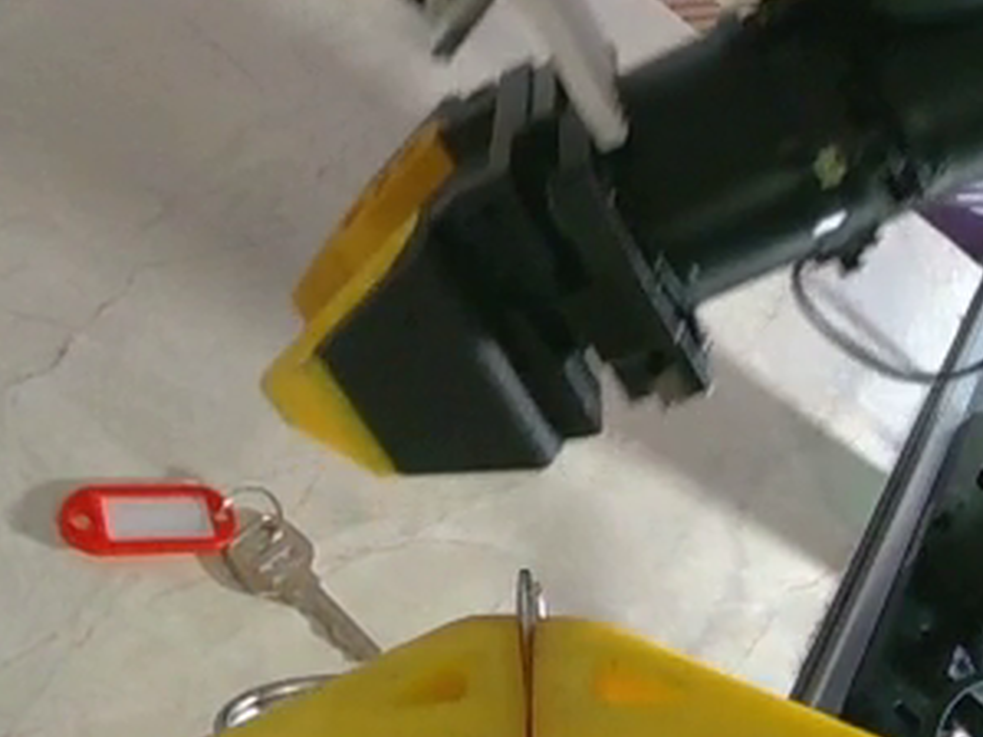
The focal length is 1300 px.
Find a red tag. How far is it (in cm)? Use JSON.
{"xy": [123, 514], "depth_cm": 35.0}
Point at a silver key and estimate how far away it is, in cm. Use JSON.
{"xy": [267, 554], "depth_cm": 36.3}
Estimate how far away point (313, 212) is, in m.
0.474
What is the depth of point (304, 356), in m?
0.281
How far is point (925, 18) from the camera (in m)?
0.244
